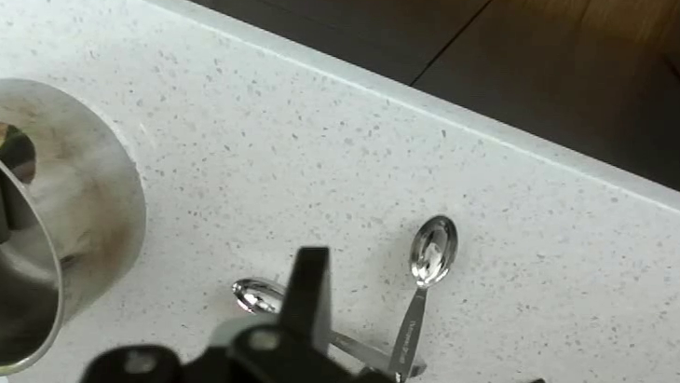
i need the depth for the spot at pixel (71, 272)
(A) 10.4cm
(B) 39.0cm
(C) 20.2cm
B
i need the depth for the speckled white counter at (577, 276)
(A) 20.4cm
(B) 79.9cm
(C) 158.1cm
(D) 40.4cm
D
i need the depth for the spot at pixel (612, 78)
(A) 38.8cm
(B) 18.8cm
(C) 9.1cm
(D) 80.2cm
D
i need the depth for the spot at pixel (471, 87)
(A) 28.6cm
(B) 54.7cm
B
